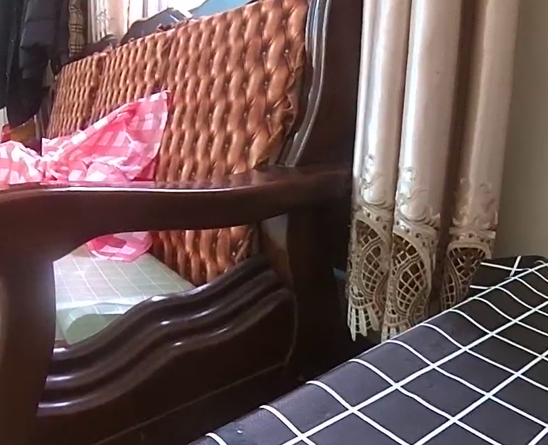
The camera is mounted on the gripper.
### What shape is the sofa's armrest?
It is a long, gently curved bar with a smooth, rounded edge.

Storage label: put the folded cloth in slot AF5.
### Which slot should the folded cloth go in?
Slot AF5

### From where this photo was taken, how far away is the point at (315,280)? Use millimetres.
The point at (315,280) sits about 699 mm away.

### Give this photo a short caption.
A dark wooden sofa with tufted brown back cushions stands beside a lace-trimmed curtain.

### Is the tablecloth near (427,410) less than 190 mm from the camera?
No.

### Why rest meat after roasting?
Resting lets the juices settle back into the meat, so less runs out when it is carved.

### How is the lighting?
It looks like soft indoor daylight, brighter toward the upper left, with shiny reflections on the wood.

